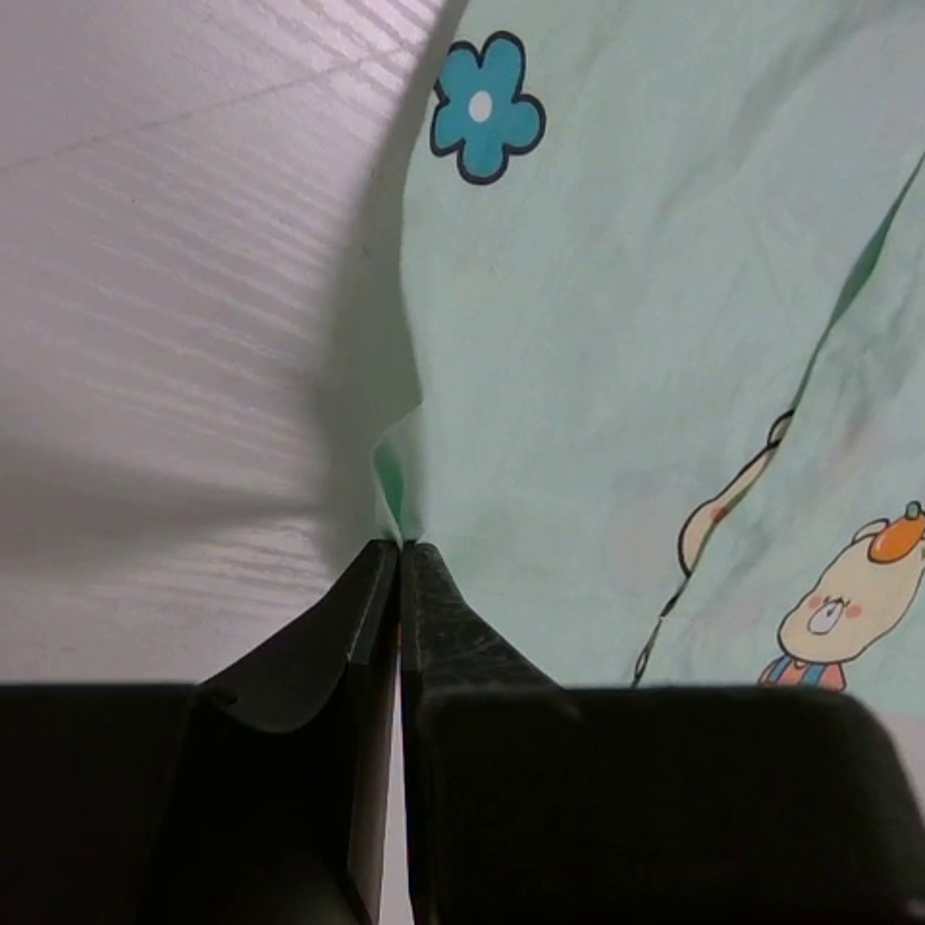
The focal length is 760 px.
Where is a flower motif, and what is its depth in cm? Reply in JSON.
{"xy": [484, 124], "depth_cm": 13.6}
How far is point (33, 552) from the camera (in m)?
0.13
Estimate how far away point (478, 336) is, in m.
0.16
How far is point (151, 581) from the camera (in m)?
0.14
